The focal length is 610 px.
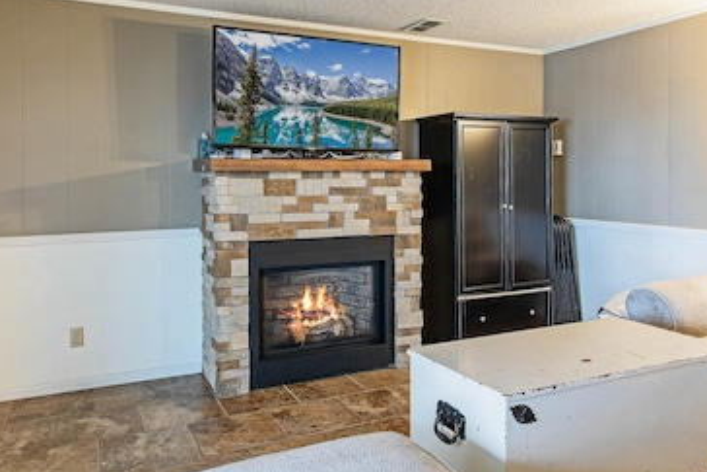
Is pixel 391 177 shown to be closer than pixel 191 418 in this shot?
No

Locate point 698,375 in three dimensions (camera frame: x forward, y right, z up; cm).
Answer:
(210, 120, -49)

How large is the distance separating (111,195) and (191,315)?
89cm

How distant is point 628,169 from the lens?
14.2ft

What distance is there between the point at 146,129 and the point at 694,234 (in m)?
3.53

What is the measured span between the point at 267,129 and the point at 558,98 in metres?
2.56

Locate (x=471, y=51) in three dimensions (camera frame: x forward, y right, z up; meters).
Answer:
(4.79, 0.94, 1.48)

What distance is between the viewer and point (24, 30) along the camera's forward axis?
351cm

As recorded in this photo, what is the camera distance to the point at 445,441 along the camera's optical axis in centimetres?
204

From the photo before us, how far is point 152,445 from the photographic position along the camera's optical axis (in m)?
2.93

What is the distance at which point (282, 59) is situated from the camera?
148 inches

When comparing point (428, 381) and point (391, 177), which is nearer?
point (428, 381)

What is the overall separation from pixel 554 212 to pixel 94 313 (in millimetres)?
3483

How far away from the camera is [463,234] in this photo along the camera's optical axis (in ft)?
13.8

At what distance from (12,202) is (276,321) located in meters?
1.62

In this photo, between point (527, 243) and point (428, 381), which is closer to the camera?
point (428, 381)

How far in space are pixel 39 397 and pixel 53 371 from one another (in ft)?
0.48

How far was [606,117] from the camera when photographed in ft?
14.7

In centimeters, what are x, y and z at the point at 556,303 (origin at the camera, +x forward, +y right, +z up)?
(472, 159, -53)

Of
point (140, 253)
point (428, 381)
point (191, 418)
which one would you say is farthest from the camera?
point (140, 253)

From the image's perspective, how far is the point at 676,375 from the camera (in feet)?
6.75

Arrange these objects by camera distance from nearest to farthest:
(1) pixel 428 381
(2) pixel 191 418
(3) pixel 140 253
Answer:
(1) pixel 428 381 < (2) pixel 191 418 < (3) pixel 140 253

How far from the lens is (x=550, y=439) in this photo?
1.85m
